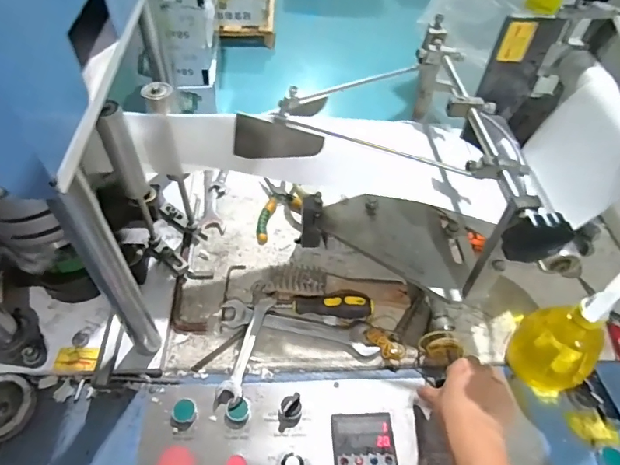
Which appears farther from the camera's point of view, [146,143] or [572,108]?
[572,108]

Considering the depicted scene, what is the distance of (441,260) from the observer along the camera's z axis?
0.602m

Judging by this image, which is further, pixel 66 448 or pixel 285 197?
pixel 285 197

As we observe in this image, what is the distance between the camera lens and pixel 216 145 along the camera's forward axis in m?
0.528

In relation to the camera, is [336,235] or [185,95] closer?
[336,235]

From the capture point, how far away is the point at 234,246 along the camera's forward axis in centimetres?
69.8

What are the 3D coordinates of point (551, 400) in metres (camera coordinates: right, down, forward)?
(0.312, 0.217, 0.576)

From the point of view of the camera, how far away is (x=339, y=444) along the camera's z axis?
512 mm

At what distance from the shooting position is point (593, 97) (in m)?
0.608

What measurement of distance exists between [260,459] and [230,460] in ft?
0.117

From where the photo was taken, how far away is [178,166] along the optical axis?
1.837 feet

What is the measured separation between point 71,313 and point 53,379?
0.285 feet

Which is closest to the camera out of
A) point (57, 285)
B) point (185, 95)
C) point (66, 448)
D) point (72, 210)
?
point (72, 210)

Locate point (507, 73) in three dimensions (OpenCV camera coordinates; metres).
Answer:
(0.318, -0.257, 0.711)

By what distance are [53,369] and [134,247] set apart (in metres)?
0.188

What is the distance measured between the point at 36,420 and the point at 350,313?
1.364ft

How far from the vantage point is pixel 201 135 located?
52.0cm

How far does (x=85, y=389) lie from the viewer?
0.540 m

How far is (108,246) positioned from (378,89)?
90.51 inches

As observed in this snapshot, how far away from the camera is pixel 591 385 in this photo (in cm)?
58.0

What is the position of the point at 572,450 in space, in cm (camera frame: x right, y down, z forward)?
(31.8, 26.5, 54.1)

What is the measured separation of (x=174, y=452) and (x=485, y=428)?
0.323 meters

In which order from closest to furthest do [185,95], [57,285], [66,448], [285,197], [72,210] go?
[72,210], [66,448], [57,285], [285,197], [185,95]
